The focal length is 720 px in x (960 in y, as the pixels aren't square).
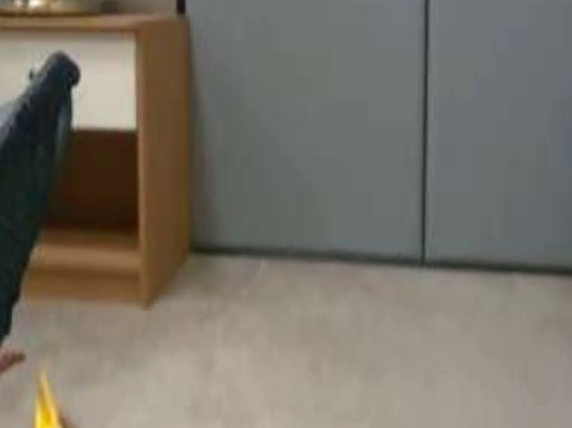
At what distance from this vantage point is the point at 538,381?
120.0cm

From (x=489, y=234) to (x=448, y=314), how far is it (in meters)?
0.266

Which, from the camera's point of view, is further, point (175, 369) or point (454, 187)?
point (454, 187)

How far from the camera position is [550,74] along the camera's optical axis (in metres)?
1.542

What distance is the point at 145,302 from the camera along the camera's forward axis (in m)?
1.504

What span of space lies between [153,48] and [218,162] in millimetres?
334

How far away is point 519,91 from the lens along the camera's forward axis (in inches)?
61.48

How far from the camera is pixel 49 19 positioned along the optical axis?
1.399 m

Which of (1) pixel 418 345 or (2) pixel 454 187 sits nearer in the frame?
(1) pixel 418 345

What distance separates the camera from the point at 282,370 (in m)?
1.250

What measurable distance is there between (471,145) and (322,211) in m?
0.361

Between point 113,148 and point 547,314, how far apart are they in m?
0.951

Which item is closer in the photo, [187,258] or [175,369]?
[175,369]

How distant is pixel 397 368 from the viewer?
1.251 m

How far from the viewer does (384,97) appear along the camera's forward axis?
1.624m

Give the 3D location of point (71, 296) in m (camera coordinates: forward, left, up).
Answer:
(1.547, 0.438, -0.126)

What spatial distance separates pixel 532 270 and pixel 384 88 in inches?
17.89

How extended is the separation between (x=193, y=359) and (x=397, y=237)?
1.912 feet

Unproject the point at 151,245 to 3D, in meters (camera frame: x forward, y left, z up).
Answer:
(1.509, 0.270, -0.046)

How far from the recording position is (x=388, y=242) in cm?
167.8

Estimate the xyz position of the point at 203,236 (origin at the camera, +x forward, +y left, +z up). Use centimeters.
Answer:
(176.8, 19.4, -3.9)
